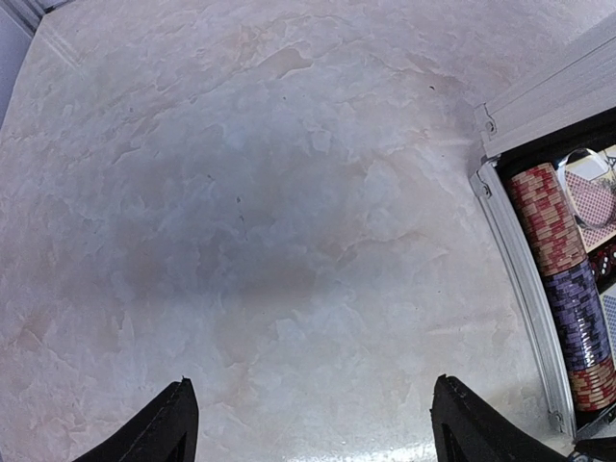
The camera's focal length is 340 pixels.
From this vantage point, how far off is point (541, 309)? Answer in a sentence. The range from the camera to point (541, 309) is 0.177 m.
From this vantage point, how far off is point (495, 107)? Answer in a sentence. The range from the camera to point (495, 107) is 0.166 m.
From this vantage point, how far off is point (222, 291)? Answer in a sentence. The range from the camera to point (222, 291) is 0.218 m.
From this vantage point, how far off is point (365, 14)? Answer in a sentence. The range from the camera to point (365, 14) is 0.257 m.
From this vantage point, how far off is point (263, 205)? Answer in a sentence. The range from the camera to point (263, 205) is 0.227 m.
